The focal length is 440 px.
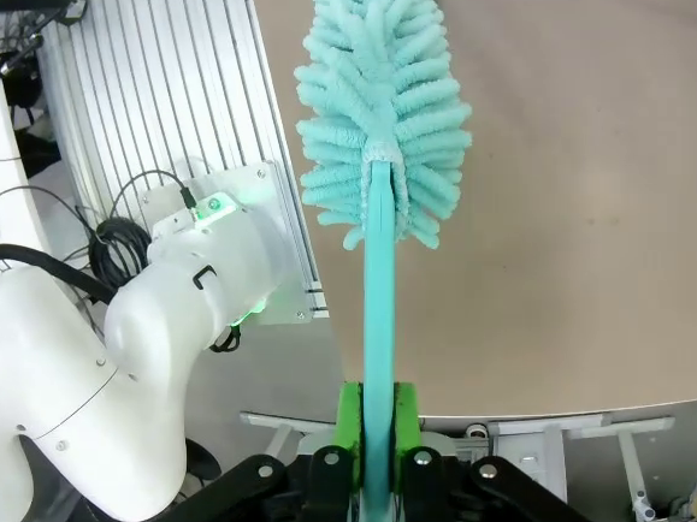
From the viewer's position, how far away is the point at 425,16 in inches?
6.06

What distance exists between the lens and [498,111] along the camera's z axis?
0.33 m

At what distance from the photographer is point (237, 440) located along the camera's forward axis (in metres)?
2.01

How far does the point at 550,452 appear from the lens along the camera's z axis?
1.34 meters

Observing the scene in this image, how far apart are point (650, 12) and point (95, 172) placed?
777 millimetres

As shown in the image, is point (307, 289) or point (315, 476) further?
point (307, 289)

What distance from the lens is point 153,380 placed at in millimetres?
363

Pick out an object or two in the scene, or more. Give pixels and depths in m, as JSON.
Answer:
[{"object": "duster", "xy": [379, 102], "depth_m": 0.145}]

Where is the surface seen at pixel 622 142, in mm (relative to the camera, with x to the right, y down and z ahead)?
(230, -102, 306)

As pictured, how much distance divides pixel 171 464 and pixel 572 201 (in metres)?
0.43

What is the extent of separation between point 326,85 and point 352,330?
1.101 ft

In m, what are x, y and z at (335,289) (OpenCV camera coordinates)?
(-0.013, 0.029, 0.441)

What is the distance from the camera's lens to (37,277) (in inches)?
11.90

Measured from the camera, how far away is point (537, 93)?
1.027 ft

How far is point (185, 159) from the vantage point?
58.1 centimetres

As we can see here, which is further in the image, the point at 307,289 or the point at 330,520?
the point at 307,289

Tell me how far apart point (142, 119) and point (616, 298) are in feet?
2.13

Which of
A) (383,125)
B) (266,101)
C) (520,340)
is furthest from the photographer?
(266,101)
